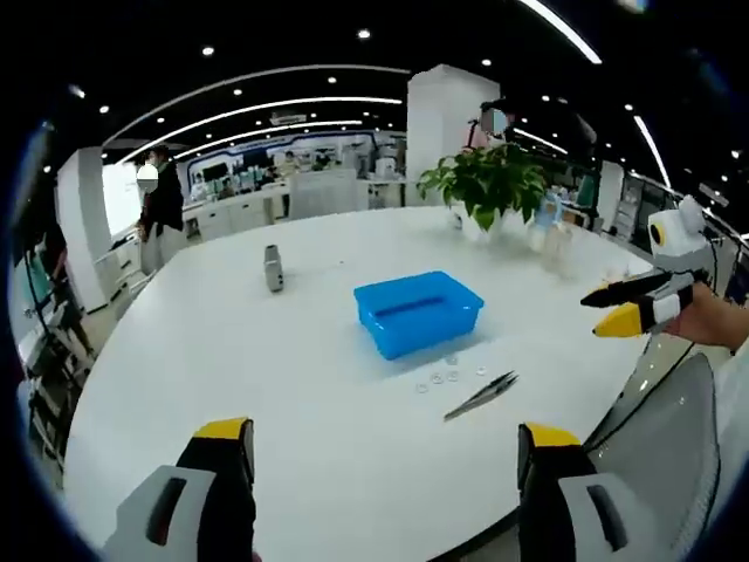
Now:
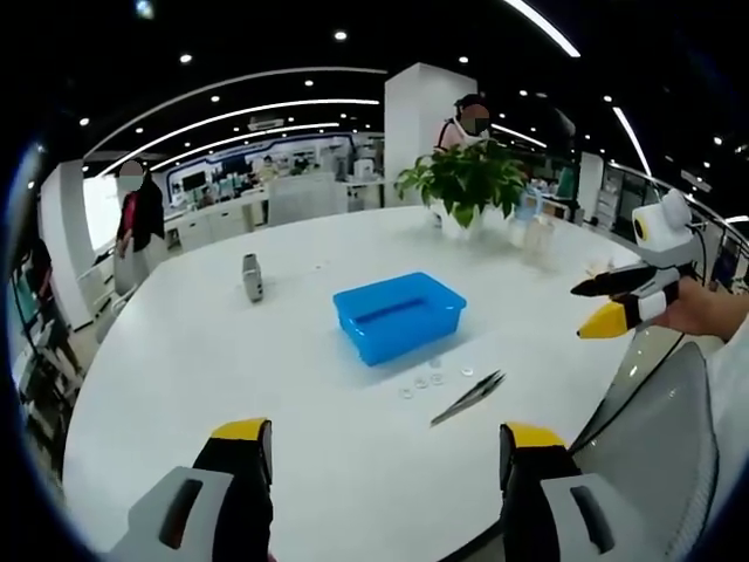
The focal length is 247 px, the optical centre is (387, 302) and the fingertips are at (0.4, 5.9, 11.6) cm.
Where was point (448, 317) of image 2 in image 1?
[466, 316]
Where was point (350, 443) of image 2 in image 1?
[365, 433]
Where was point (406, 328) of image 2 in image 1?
[425, 324]
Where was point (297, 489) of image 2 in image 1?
[309, 477]
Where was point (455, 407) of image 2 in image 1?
[468, 404]
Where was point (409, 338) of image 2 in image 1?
[426, 335]
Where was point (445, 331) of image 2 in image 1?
[462, 330]
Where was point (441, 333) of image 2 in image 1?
[459, 331]
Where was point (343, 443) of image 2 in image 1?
[358, 433]
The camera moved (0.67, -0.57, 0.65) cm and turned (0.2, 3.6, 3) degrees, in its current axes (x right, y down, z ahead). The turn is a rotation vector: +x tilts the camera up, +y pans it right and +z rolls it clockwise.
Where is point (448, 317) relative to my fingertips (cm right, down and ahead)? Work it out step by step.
In image 1: (466, 316)
Lens distortion: small
With the camera's turn undone = (466, 316) rotated by (-0.2, -3.6, -3) degrees = (450, 313)
Disparity in y = 313 - 317 = -4 px, too small to triangulate
Depth by eye: about 35.5 cm
Right of the camera: about 9.0 cm
Down from the camera: about 2.2 cm
From the fingertips = (right, down, depth) - fingertips = (9.0, 2.2, 35.5) - (0.4, 5.9, 11.6) = (8.6, -3.7, 23.9) cm
Between the fingers? no
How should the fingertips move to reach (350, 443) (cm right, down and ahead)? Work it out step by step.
In image 1: (365, 433)
Lens distortion: too large to triangulate
Depth by eye: about 22.8 cm
Right of the camera: about -3.9 cm
Down from the camera: about 14.7 cm
From the fingertips = (right, down, depth) - fingertips = (-3.9, 14.7, 22.8) - (0.4, 5.9, 11.6) = (-4.3, 8.8, 11.2) cm
Between the fingers? no
